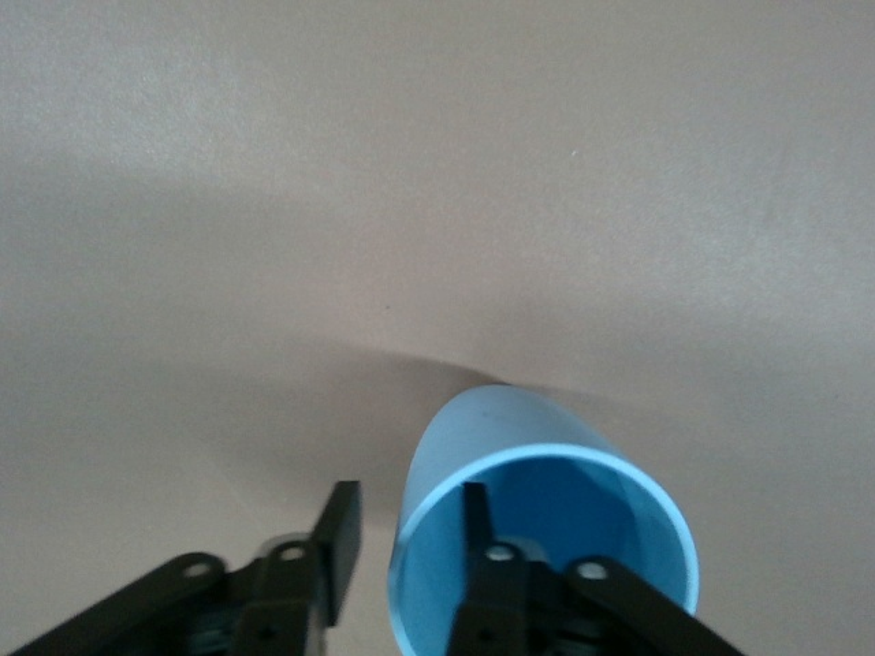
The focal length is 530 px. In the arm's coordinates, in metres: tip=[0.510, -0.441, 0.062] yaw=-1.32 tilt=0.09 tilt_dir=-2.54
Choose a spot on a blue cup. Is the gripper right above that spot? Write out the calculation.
Blue cup: at (540, 479)
Spot straight below the gripper: (408, 534)
Error right in the image ≈ 0.054 m
Error up in the image ≈ -0.010 m, ignoring height (the point only appears above the landing spot because of the viewpoint)
Image right, in the arm's axes = (cos(yaw), sin(yaw)) = (cos(-1.32), sin(-1.32)) = (0.248, -0.969)
Image up, in the arm's axes = (-sin(yaw), cos(yaw)) = (0.969, 0.248)
Move = error right × image right + error up × image up = 0.054 × (0.248, -0.969) + (-0.010) × (0.969, 0.248) = (0.004, -0.055) m
Goal = tip + move = (0.510, -0.441) + (0.004, -0.055) = (0.514, -0.496) m
Distance to move = √(0.004² + (-0.055)²) = 0.055 m
Lined up (within 0.02 m)? 0.055 ≥ 0.02, so no
